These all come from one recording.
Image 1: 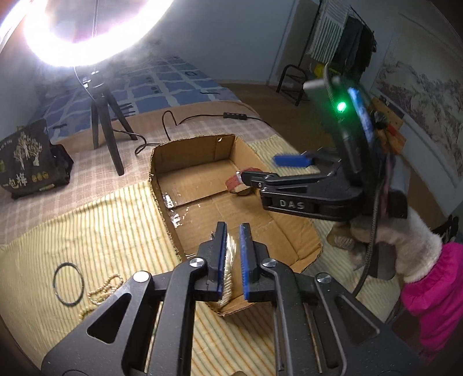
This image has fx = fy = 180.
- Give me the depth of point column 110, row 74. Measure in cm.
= 68.5
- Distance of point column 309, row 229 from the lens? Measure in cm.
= 23.3
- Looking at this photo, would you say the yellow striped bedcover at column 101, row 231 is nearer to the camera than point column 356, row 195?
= No
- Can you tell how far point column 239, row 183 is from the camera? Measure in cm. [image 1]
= 26.7
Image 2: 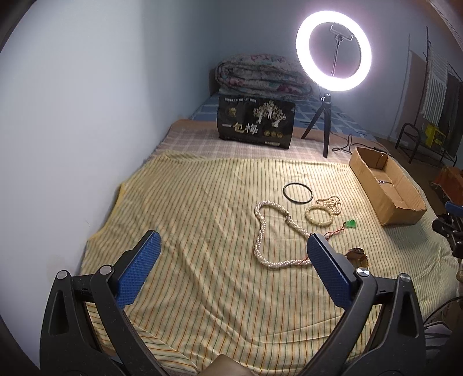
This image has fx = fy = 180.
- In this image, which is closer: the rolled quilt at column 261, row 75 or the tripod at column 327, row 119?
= tripod
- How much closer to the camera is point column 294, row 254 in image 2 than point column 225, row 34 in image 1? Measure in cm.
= 98.1
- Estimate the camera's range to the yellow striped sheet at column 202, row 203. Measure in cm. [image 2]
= 35.1
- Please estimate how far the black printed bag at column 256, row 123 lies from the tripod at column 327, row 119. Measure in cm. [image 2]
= 23.1
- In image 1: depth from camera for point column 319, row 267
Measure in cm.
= 25.1
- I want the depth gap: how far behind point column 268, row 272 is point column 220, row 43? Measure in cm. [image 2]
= 94.6
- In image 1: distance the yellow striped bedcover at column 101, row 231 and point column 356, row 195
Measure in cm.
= 31.8
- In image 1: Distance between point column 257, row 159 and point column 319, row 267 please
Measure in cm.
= 21.6
